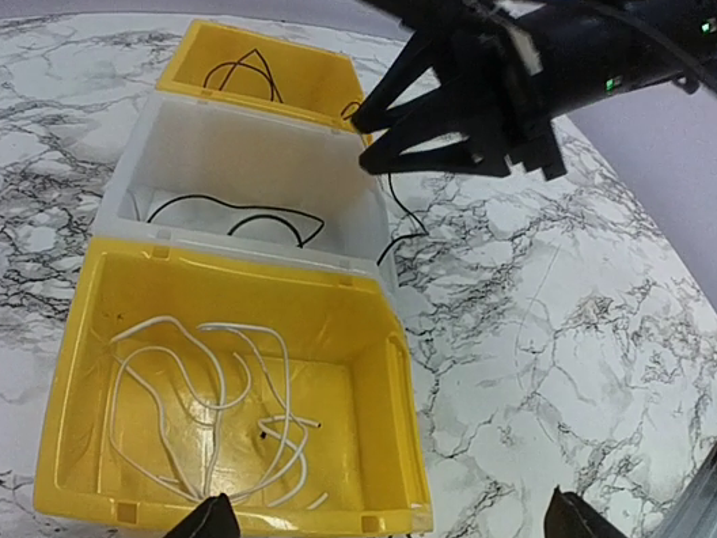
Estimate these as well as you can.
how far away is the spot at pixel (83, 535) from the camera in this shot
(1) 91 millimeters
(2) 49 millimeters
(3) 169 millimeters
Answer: (3)
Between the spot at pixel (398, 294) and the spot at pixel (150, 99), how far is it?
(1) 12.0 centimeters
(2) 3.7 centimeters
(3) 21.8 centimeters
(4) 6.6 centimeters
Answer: (3)
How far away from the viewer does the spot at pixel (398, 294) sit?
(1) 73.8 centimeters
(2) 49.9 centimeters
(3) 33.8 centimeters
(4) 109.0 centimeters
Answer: (3)
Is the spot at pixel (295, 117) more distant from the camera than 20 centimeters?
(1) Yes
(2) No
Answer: (1)
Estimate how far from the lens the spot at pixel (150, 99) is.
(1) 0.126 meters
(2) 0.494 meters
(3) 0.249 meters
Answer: (3)
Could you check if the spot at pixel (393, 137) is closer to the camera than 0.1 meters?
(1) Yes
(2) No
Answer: (2)
